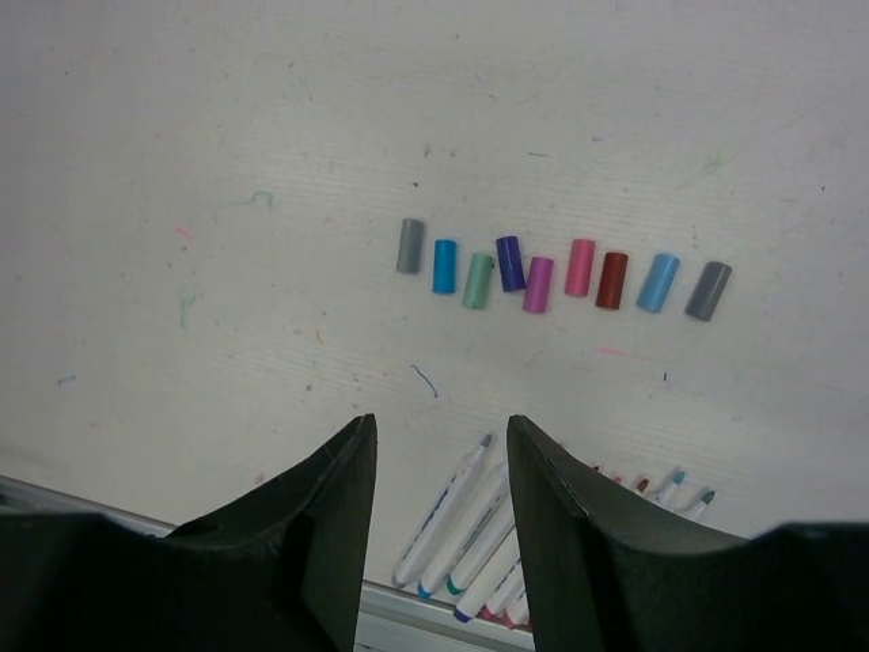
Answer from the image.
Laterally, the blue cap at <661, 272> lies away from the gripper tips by 5 in to the right.
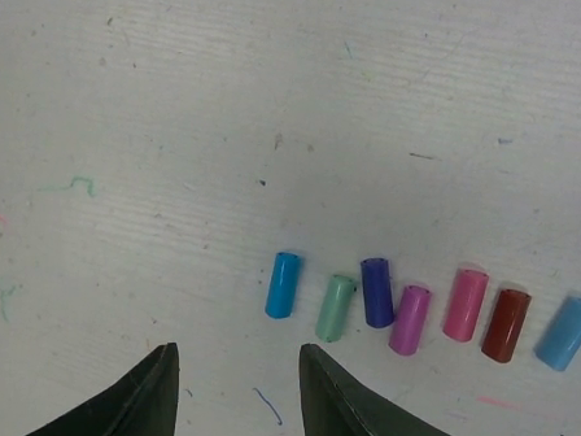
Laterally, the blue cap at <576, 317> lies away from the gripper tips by 5 in to the right.
